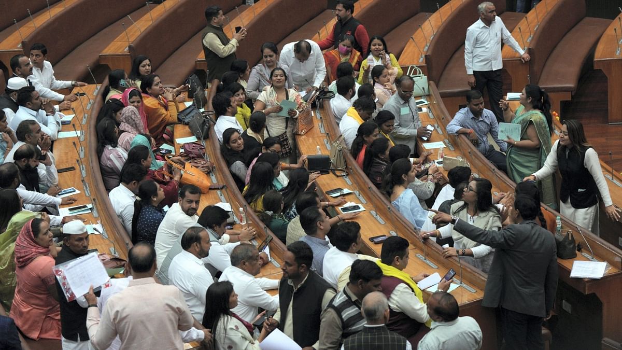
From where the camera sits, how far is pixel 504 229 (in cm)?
809

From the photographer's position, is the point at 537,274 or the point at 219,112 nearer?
the point at 537,274

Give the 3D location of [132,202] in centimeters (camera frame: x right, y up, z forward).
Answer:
(-112, -17, 1005)

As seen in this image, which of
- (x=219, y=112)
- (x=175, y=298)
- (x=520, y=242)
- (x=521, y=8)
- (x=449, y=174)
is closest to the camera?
(x=175, y=298)

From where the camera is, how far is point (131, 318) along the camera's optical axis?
6.56 meters

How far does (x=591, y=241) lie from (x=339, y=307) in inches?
106

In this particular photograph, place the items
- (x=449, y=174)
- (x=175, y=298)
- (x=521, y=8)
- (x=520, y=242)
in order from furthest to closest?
(x=521, y=8), (x=449, y=174), (x=520, y=242), (x=175, y=298)

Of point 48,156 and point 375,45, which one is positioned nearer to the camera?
point 48,156

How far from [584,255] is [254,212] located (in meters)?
2.21

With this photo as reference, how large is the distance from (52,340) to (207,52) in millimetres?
7060

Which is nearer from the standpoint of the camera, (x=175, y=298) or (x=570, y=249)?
(x=175, y=298)

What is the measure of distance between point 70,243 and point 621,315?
3183mm

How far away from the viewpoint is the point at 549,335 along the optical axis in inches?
350

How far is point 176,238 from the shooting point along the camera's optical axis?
9016mm

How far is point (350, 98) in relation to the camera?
13484 millimetres

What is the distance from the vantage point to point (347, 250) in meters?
8.14

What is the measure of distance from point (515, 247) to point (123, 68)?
8.79 metres

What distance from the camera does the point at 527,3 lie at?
21453 millimetres

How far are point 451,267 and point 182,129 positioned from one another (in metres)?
4.62

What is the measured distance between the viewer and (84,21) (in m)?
18.1

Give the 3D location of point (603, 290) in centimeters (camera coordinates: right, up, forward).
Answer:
(162, -64, 885)

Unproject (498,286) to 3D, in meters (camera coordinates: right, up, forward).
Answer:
(0.97, -0.58, 8.32)

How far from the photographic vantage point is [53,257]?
8.00 m
